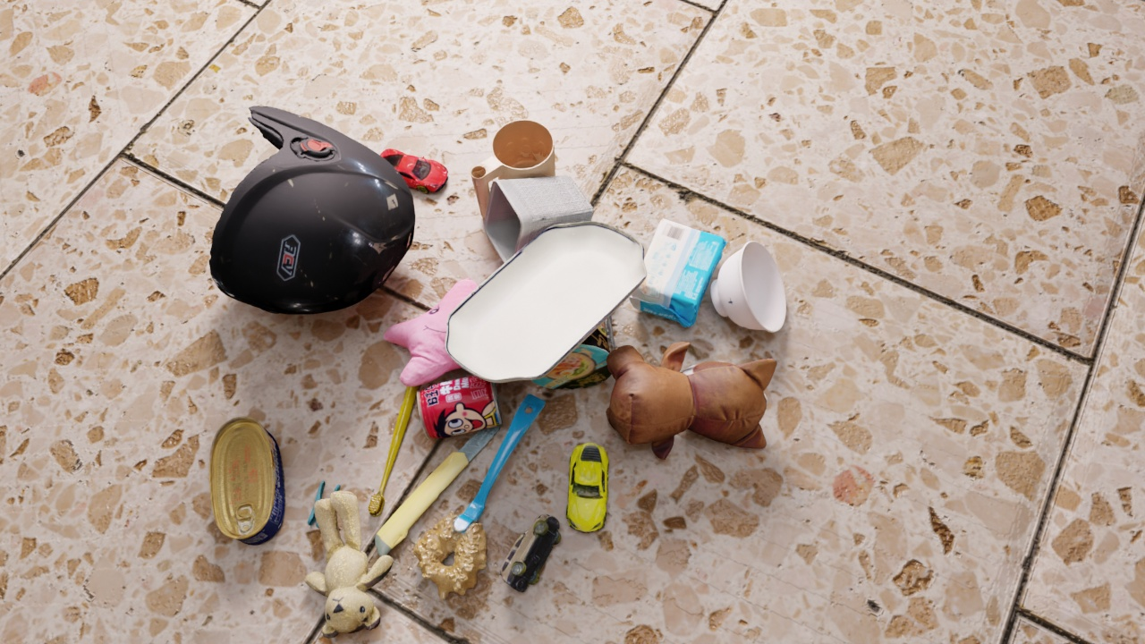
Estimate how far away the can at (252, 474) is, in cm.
97.2
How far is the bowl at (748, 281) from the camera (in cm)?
104.4
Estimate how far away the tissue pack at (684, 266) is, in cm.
106.9
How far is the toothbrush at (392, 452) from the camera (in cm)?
100.6
